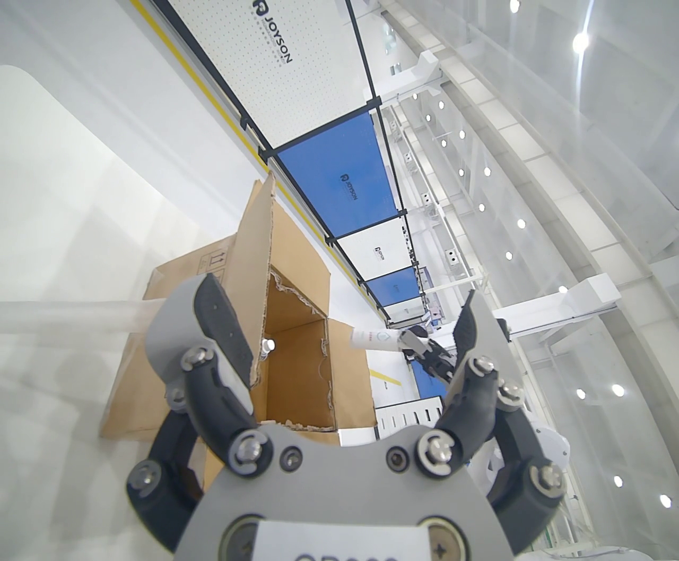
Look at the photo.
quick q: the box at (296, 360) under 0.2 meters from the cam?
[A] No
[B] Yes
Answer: [A] No
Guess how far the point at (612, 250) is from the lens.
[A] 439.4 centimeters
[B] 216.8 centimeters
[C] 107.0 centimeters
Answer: [A] 439.4 centimeters
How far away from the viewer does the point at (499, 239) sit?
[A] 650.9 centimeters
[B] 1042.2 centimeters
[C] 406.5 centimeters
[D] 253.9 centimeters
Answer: [A] 650.9 centimeters
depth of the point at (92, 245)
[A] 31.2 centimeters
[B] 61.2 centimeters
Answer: [A] 31.2 centimeters
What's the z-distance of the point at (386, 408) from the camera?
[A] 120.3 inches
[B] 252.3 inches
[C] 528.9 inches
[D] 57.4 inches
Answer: [A] 120.3 inches
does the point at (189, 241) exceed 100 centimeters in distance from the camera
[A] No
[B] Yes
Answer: [A] No
